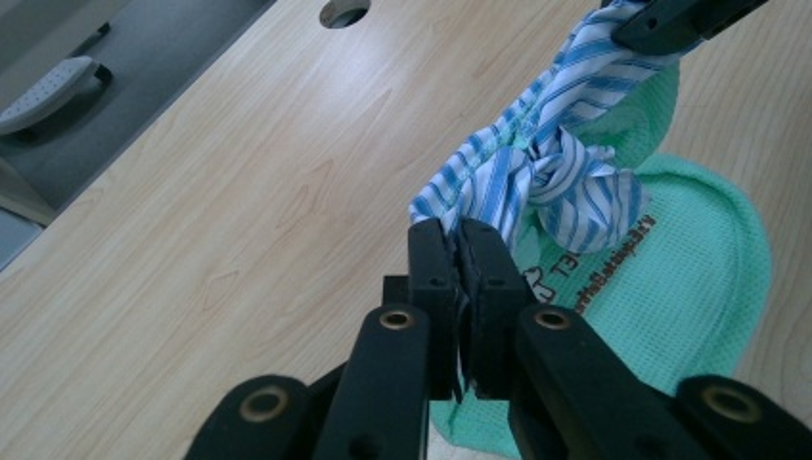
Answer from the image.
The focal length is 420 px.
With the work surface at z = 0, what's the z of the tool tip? The tips are 12 centimeters up.
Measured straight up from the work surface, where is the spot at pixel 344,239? It's 0 centimeters up.
